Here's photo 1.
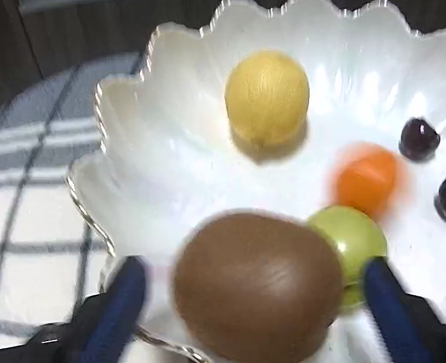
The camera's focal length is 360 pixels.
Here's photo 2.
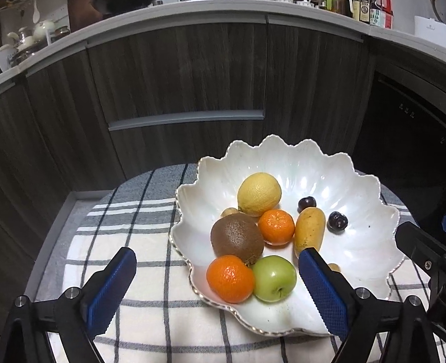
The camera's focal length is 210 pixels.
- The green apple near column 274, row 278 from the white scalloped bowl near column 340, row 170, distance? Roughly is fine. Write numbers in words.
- twenty-one centimetres
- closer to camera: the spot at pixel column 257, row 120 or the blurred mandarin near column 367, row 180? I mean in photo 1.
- the blurred mandarin near column 367, row 180
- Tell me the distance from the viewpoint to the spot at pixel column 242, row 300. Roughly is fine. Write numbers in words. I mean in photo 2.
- seventeen centimetres
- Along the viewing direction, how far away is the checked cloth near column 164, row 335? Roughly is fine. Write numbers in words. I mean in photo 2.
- seventeen centimetres
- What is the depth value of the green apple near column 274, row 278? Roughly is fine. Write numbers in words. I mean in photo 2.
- eighteen centimetres
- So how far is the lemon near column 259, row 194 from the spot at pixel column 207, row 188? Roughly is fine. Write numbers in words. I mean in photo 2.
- seven centimetres
